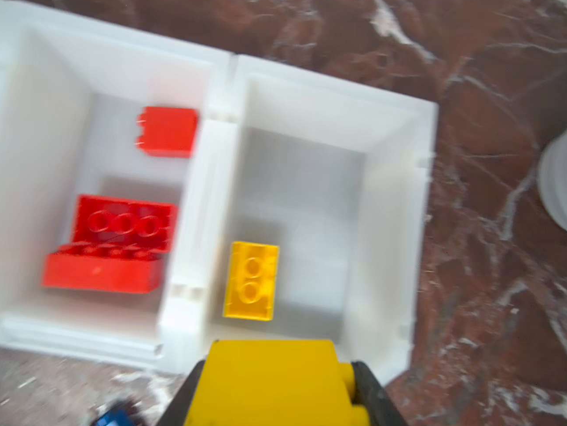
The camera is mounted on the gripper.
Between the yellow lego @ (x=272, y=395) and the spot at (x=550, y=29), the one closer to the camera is the yellow lego @ (x=272, y=395).
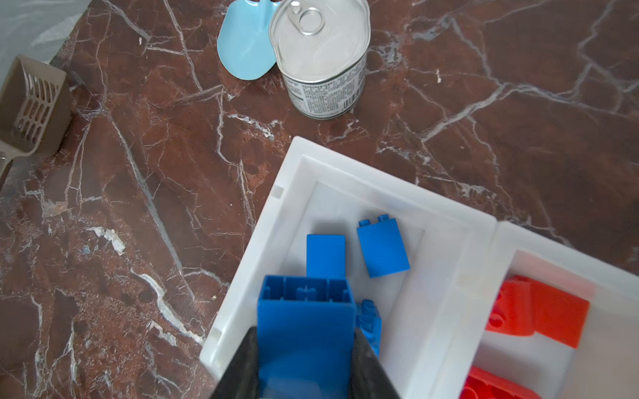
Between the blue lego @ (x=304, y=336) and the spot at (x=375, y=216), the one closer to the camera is the blue lego @ (x=304, y=336).
